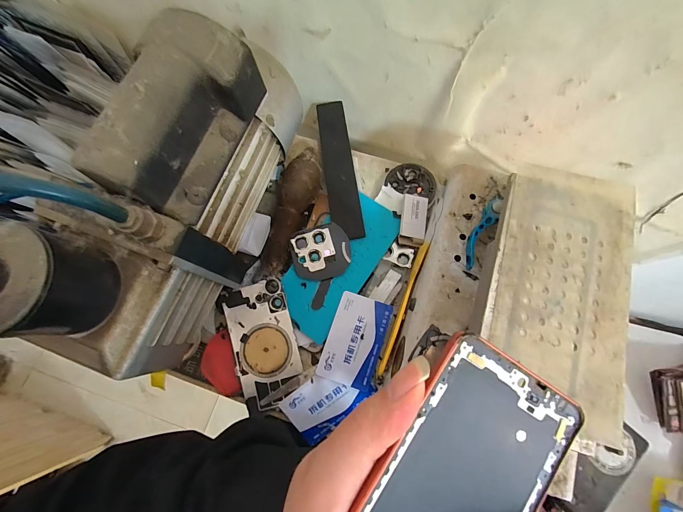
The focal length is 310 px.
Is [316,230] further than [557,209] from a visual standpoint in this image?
Yes

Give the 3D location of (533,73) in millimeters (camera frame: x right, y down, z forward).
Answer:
(176, -168, 282)

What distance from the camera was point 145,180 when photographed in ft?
0.618

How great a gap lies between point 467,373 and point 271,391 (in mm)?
229

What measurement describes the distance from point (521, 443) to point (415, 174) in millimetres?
283

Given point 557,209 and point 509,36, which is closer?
point 557,209

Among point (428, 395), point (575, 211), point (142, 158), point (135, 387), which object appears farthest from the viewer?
point (135, 387)

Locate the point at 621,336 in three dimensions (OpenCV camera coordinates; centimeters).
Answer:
(17.1, 4.9, 18.8)

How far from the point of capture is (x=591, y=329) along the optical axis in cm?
19.1

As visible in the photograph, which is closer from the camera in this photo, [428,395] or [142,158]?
[428,395]

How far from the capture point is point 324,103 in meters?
0.396

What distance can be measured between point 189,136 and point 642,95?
1.232ft

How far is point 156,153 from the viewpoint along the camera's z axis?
19.0cm

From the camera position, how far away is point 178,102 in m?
0.193

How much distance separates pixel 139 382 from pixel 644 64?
165.9 centimetres

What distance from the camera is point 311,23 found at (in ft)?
1.010

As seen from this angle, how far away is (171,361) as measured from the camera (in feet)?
0.808

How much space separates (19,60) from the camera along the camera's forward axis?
1.409 ft

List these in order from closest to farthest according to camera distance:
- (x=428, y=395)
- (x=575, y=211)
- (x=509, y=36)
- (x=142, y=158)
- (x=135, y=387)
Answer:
1. (x=428, y=395)
2. (x=142, y=158)
3. (x=575, y=211)
4. (x=509, y=36)
5. (x=135, y=387)

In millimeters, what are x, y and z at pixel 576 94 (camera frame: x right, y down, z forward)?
(219, -151, 287)

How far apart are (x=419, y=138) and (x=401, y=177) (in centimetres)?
8.6

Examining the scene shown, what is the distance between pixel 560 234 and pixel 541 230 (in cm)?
1.3

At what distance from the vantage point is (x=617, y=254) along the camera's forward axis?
201 millimetres
